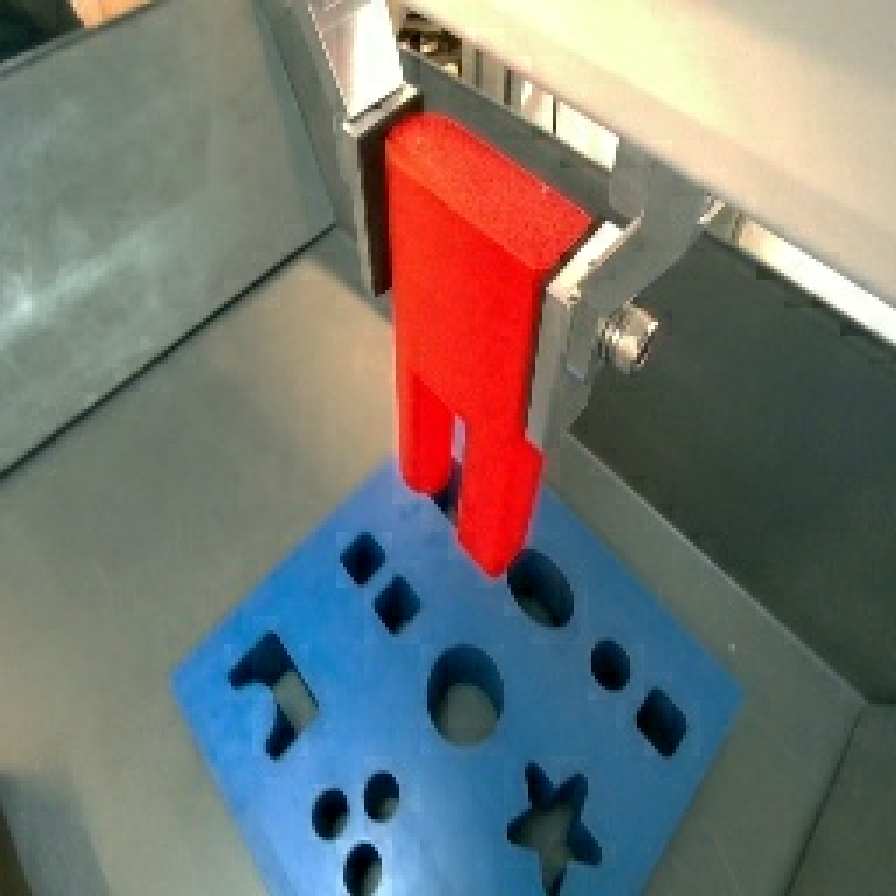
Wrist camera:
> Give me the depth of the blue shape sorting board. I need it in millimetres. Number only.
292
